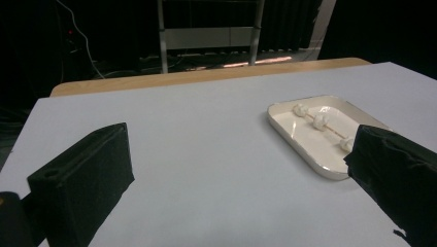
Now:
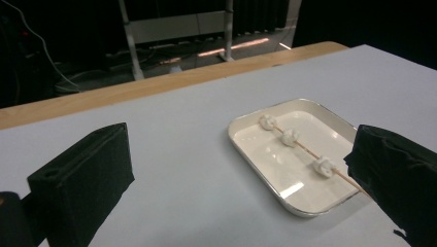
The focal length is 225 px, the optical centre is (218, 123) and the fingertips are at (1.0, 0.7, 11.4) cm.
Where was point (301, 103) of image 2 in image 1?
[329, 99]
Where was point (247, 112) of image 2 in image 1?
[283, 101]
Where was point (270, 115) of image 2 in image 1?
[303, 104]
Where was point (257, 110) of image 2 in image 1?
[291, 100]
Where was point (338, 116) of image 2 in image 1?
[362, 111]
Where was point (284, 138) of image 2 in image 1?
[316, 122]
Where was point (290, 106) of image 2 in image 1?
[319, 101]
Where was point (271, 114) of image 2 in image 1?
[304, 104]
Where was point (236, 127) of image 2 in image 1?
[274, 110]
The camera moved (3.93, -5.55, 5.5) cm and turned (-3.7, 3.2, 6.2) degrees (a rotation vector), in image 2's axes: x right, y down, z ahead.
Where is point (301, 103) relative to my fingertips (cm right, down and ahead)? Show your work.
In image 1: (329, 99)
Lens distortion: small
Corrected for the turn = (329, 99) rotated by (3.7, -3.2, -6.2) degrees = (311, 74)
Disparity in y = 74 - 103 = -29 px
Pixels from centre = 74 - 123 = -49 px
Depth = (focal length * move down - pixels from centre * move ahead) / disparity = (225 * (-5.55) - (-49) * 5.5) / (-29) = (-1248.75 - (-269.5)) / (-29) = -979.25 / (-29) = 33.8 cm
Right of the camera = (x - centre x) * depth / focal length = (301 - 218) * 33.8 / 225 = 12.5 cm
Down from the camera = (y - centre y) * depth / focal length = (103 - 123) * 33.8 / 225 = -3.0 cm
Offset = (right, down, depth) - fingertips = (12.5, -3.0, 33.8) - (1.0, 0.7, 11.4) = (11.5, -3.7, 22.4) cm
Between the fingers? no
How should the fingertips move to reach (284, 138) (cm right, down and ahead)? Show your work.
In image 1: (316, 122)
Lens distortion: small
Corrected for the turn = (316, 122) rotated by (3.7, -3.2, -6.2) degrees = (300, 98)
Disparity in y = 98 - 138 = -40 px
Pixels from centre = 98 - 123 = -25 px
Depth = (focal length * move down - pixels from centre * move ahead) / disparity = (225 * (-5.55) - (-25) * 5.5) / (-40) = (-1248.75 - (-137.5)) / (-40) = -1111.25 / (-40) = 27.8 cm
Right of the camera = (x - centre x) * depth / focal length = (284 - 218) * 27.8 / 225 = 8.2 cm
Down from the camera = (y - centre y) * depth / focal length = (138 - 123) * 27.8 / 225 = 1.9 cm
Offset = (right, down, depth) - fingertips = (8.2, 1.9, 27.8) - (1.0, 0.7, 11.4) = (7.2, 1.2, 16.4) cm
Between the fingers? no
